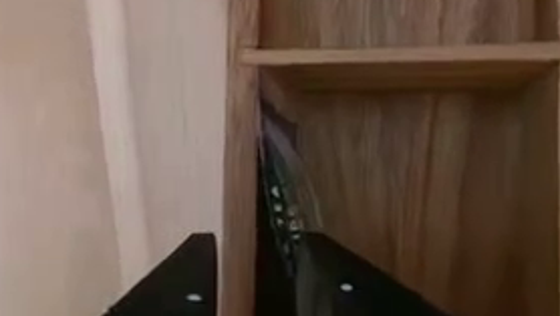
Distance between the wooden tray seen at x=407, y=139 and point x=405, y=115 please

Around 0.7 cm.

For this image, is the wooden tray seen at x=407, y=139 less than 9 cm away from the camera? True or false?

False.

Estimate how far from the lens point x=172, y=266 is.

Around 8.6 cm.

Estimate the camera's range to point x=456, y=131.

Around 18.0 cm.

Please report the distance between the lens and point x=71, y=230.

Around 20.7 cm.

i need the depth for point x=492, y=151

Around 17.9 cm.

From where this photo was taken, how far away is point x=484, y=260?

Around 17.6 cm.

